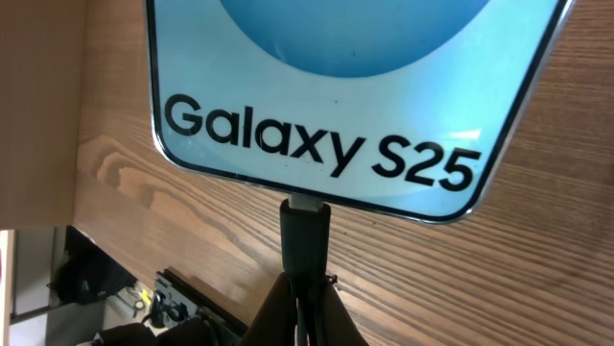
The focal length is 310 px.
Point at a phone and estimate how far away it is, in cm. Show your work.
Position in the image: (343, 101)
Edge pixels: (152, 111), (521, 111)
Span in pixels = 521 - 152 = 369 px
True span ≈ 6.8 cm
Distance = focal length × true span / span in pixels = 310 × 6.8 / 369 = 5.7 cm
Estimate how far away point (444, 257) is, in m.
0.269
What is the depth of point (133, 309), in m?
1.974
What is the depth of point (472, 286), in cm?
25.7
